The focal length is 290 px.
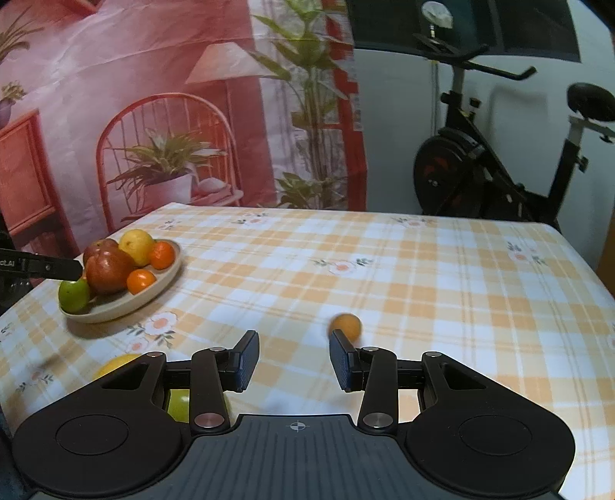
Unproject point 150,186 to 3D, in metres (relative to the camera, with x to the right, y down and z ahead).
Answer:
(-0.408, -0.234, 0.718)

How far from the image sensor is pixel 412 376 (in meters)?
0.084

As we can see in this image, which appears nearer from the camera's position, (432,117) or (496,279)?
(496,279)

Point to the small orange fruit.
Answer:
(346, 326)

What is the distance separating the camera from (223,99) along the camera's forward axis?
2.340 ft

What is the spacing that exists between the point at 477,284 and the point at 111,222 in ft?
2.805

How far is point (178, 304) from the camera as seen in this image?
306 millimetres

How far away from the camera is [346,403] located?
17.7 cm

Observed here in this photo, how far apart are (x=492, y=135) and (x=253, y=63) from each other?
117.8 cm

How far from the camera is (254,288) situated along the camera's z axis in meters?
0.318

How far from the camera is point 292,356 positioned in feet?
0.733

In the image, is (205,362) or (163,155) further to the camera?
(163,155)

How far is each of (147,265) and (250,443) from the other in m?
0.402

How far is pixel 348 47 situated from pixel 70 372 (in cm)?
116.7

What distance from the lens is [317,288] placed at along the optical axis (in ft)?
0.984

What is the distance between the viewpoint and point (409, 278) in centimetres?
29.1

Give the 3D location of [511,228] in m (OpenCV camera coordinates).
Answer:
(0.350, -0.066, 0.361)

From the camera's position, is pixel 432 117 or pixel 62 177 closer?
pixel 62 177
